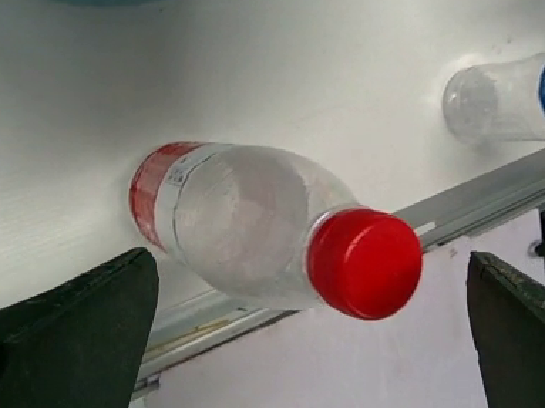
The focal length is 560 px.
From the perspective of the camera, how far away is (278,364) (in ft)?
1.32

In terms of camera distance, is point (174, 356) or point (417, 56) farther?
point (417, 56)

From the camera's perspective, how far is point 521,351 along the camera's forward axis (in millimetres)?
101

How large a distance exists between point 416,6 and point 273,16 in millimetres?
123

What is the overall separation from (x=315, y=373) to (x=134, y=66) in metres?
0.25

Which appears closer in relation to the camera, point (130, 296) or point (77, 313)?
point (77, 313)

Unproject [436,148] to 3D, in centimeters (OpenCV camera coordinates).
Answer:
(13.4, -4.5, 44.6)

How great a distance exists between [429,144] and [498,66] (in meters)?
0.08

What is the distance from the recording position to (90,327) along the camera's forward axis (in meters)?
0.11

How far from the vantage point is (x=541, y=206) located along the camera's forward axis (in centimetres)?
50.4

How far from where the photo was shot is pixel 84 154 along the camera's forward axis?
33.3 centimetres

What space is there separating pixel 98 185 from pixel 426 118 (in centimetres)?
25.2

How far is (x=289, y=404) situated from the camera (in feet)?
1.35

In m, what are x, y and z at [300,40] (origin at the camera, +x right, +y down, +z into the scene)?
(0.020, -0.112, 0.383)

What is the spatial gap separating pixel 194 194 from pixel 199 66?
5.82 inches

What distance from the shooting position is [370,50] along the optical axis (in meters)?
0.41

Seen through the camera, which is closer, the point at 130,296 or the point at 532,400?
the point at 532,400

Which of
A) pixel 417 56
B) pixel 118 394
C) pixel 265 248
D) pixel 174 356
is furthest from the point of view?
pixel 417 56

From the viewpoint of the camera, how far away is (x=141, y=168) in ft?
1.05

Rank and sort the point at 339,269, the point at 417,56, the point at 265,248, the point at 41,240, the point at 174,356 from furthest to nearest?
the point at 417,56
the point at 174,356
the point at 41,240
the point at 265,248
the point at 339,269

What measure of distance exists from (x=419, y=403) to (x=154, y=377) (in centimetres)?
23.2

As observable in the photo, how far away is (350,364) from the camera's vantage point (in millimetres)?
430

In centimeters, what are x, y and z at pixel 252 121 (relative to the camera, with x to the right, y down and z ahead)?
(-1.3, -5.5, 37.5)
